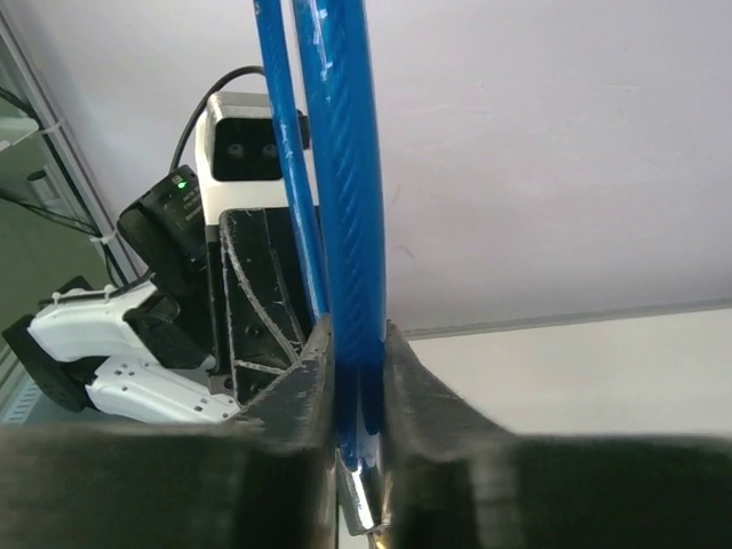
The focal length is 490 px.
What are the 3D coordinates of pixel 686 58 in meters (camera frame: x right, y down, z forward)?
(0.374, -0.251, 0.569)

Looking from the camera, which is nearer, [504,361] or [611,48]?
[611,48]

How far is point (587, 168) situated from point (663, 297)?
0.298 m

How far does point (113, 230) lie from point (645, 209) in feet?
2.470

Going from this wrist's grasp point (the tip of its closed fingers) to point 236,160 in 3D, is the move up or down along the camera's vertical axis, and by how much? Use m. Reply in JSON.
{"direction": "up", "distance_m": 0.075}

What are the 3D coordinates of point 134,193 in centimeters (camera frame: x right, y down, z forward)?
(-31.4, -10.9, 66.6)

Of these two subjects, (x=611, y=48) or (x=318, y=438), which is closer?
(x=318, y=438)

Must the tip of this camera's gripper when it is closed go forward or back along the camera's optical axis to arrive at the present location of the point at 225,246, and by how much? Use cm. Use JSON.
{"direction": "forward", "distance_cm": 8.9}

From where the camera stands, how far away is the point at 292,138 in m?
0.221

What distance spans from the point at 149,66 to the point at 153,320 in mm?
349

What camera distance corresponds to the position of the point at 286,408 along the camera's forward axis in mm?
83

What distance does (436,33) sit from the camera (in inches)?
21.67

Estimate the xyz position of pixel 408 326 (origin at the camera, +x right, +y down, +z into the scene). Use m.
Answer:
(0.072, 0.088, 0.832)

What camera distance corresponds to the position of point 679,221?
2.326 ft

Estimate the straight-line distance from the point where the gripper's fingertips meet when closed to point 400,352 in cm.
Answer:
3.7

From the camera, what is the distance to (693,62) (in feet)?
1.876

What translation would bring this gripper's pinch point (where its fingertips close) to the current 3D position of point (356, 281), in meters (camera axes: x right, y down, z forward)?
(-0.001, -0.016, -0.052)

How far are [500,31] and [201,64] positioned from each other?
1.118ft

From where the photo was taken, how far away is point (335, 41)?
75 mm

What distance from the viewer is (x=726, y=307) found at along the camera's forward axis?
30.66 inches

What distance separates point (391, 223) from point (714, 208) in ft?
1.512

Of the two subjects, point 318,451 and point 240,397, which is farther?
point 240,397

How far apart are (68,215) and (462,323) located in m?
0.607

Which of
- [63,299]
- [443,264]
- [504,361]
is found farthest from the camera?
[443,264]

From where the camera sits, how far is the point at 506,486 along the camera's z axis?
0.033 m

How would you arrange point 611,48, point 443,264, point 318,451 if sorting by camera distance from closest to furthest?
point 318,451 < point 611,48 < point 443,264

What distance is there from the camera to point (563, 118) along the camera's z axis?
0.613 metres
